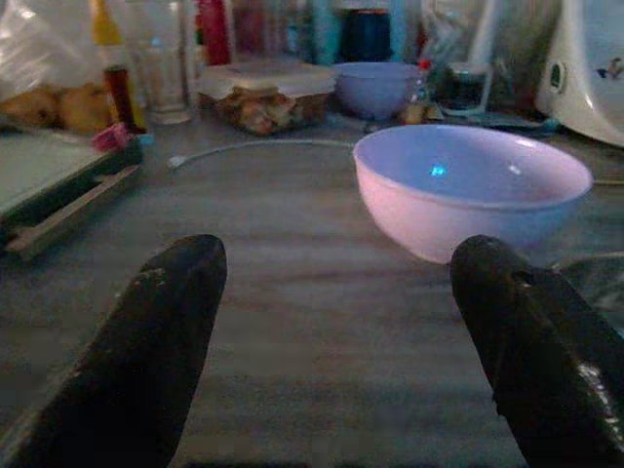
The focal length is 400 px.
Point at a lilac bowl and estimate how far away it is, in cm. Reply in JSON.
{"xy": [453, 182], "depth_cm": 28.9}
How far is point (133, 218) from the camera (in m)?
0.298
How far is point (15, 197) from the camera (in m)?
0.278
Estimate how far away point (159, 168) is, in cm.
38.4
